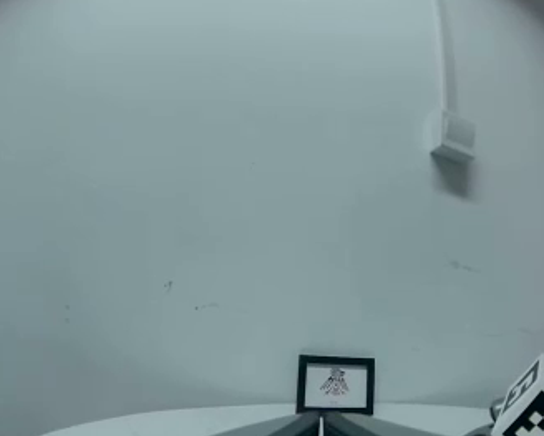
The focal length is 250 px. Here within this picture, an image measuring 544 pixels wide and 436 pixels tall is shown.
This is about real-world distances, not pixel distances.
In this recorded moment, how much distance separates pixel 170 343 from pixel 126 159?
1.205 feet

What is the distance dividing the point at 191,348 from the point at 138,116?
471mm

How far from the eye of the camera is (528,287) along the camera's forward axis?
0.419 meters

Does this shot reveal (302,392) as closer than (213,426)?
No

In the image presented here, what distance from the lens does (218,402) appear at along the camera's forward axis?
40.2 centimetres

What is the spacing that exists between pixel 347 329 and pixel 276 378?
0.171 m

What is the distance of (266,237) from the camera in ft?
1.497

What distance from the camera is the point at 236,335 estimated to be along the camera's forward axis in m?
0.427

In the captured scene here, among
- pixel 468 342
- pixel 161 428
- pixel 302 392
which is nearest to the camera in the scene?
pixel 161 428

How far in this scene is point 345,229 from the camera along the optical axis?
45.4cm

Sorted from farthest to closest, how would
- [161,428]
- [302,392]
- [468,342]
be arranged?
[468,342] → [302,392] → [161,428]

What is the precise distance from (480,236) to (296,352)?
0.475 metres

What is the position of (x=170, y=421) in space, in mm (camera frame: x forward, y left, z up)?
(314, 185, -318)

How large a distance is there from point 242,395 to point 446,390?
46.3 cm

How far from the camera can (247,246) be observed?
45.5 centimetres

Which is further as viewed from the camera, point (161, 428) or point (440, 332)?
point (440, 332)

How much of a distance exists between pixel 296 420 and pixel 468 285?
544mm

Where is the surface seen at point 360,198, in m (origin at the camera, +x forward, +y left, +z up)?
(0.463, -0.165, 0.042)

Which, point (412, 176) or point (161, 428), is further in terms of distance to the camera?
point (412, 176)

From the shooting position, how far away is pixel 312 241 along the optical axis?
0.453 meters

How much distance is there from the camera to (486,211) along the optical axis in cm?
45.4

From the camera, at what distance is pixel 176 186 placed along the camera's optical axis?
47.7cm

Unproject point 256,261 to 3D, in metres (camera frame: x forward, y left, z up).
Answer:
(0.450, 0.029, -0.076)
